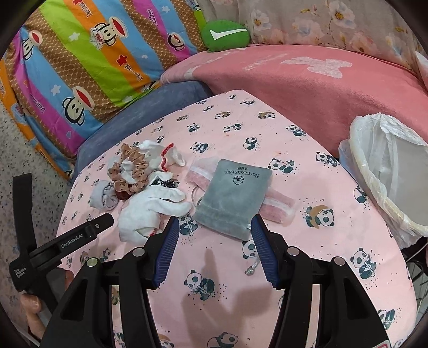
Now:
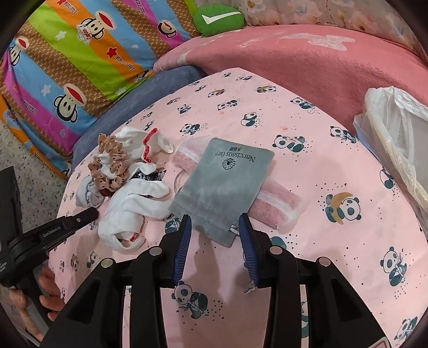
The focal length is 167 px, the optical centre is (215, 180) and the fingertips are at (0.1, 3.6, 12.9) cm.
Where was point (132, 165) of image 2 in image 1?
[152, 174]
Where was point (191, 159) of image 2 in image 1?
[204, 176]
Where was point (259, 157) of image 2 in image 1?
[262, 174]
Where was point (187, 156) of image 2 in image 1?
[200, 175]
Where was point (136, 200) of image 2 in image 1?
[157, 202]
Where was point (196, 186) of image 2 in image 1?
[214, 198]
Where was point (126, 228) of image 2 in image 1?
[149, 224]
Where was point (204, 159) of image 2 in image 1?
[216, 176]
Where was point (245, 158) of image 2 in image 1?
[251, 175]
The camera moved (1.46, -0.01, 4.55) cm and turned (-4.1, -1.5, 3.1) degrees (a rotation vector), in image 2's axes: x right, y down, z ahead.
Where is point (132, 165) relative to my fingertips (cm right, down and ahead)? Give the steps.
Match in image 1: (152, 174)
Lens distortion: too large to triangulate
Estimated depth ≈ 18.6 cm
Right of the camera ≈ -10.1 cm
Down from the camera ≈ -1.8 cm
From the fingertips = (right, down, depth) - fingertips = (-10.1, -1.8, 18.6) - (0.1, 3.6, 12.9) = (-10.2, -5.4, 5.7) cm
If I closed now, would that point be between the fingertips? no
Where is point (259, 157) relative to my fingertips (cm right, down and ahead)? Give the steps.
Match in image 1: (262, 174)
Lens distortion: small
With the camera's turn undone = (262, 174) rotated by (4.1, 1.5, -3.1) degrees = (266, 159)
Disparity in x = 266 - 259 = 7 px, too small to triangulate
Estimated depth ≈ 14.4 cm
Right of the camera ≈ 4.0 cm
Down from the camera ≈ -2.0 cm
From the fingertips = (right, down, depth) - fingertips = (4.0, -2.0, 14.4) - (0.1, 3.6, 12.9) = (3.9, -5.6, 1.5) cm
If I closed now, would that point be between the fingertips? no
